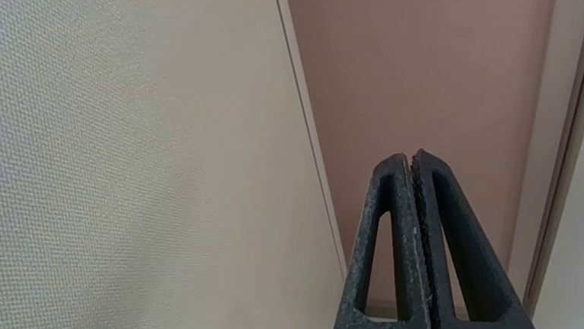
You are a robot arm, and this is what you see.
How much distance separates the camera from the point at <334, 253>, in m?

Approximately 0.62 metres.

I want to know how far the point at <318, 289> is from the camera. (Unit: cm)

54 centimetres.

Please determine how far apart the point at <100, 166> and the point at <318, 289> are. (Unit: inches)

About 14 inches.

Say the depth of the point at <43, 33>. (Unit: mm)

Looks like 207 millimetres.

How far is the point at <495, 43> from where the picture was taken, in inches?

Around 19 inches.

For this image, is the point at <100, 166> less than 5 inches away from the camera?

nope

